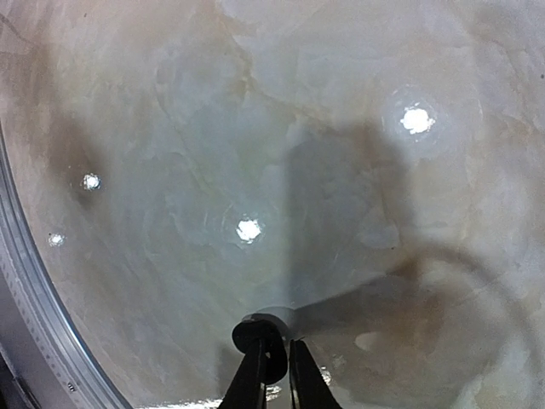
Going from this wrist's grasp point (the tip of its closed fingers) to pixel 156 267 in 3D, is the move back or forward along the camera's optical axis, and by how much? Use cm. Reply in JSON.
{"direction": "forward", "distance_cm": 3.0}

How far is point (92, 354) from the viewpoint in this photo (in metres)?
0.169

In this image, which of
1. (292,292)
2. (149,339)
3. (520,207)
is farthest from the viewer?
(149,339)

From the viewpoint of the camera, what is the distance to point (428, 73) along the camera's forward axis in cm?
7.4

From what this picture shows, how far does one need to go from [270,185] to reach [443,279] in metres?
0.066

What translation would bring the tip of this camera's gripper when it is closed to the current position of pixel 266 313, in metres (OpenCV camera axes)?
(-0.004, -0.010, 0.013)

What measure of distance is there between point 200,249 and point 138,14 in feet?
0.374

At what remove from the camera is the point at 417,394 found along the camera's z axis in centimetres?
8.9

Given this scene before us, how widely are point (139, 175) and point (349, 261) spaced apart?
0.094m

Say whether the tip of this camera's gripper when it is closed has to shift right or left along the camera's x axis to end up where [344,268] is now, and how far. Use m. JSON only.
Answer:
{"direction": "right", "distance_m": 0.022}

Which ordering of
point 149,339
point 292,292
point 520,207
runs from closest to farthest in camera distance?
point 520,207 → point 292,292 → point 149,339

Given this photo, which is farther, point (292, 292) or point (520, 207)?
point (292, 292)

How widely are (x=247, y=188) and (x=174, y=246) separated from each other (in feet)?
0.141

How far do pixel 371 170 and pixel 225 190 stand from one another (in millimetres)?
51

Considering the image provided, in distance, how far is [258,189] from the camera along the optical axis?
0.327 ft

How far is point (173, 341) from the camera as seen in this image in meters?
0.129

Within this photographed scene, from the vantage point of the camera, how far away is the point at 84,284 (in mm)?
152

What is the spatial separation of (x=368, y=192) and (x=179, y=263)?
8.2cm

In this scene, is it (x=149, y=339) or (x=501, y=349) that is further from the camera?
(x=149, y=339)

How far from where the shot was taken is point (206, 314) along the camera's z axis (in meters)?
0.117

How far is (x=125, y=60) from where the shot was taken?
114 millimetres

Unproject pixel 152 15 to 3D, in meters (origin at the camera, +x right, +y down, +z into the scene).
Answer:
(-0.055, -0.085, 0.105)

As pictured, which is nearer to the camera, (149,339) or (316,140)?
(316,140)

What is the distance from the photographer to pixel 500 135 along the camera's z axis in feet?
0.225

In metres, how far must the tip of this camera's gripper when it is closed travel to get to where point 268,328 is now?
0.011

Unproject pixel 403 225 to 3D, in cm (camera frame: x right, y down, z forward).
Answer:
(4.0, 0.7, 8.4)

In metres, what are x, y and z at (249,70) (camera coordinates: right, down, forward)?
(-0.008, -0.046, 0.094)
